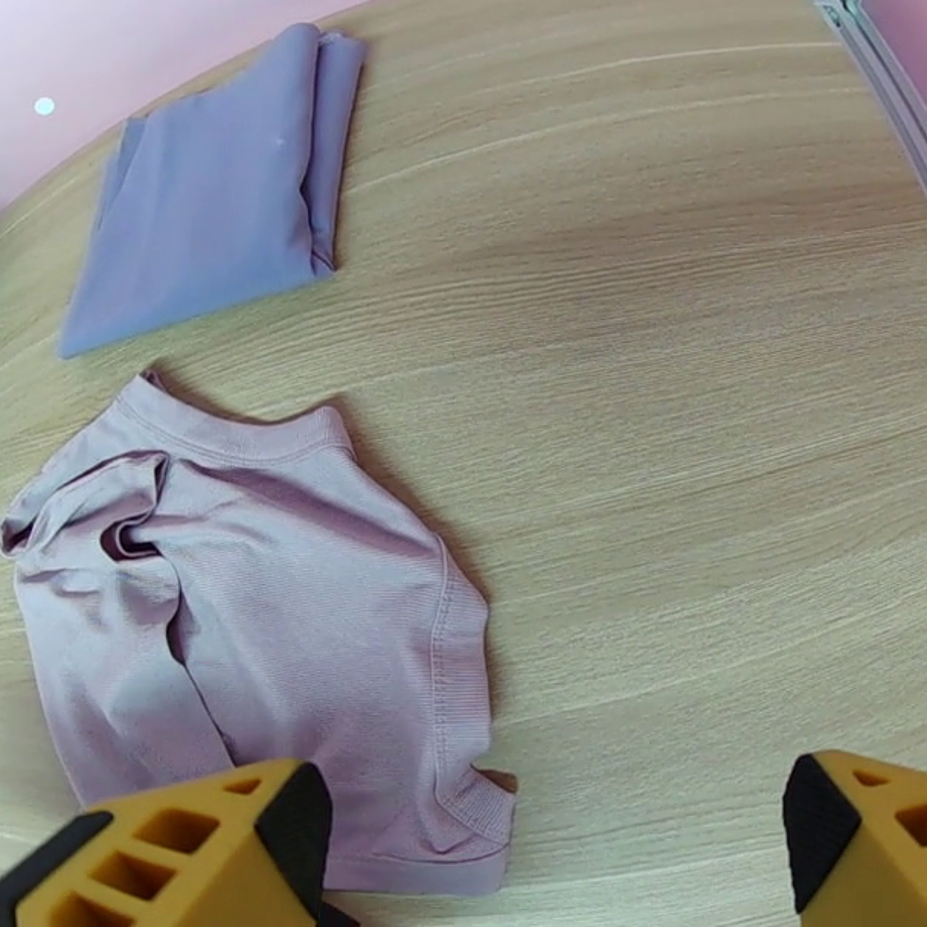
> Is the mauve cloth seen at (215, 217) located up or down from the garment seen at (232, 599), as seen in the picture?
Up.
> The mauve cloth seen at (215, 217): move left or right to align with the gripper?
Right.
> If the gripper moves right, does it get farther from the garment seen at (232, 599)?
Yes.
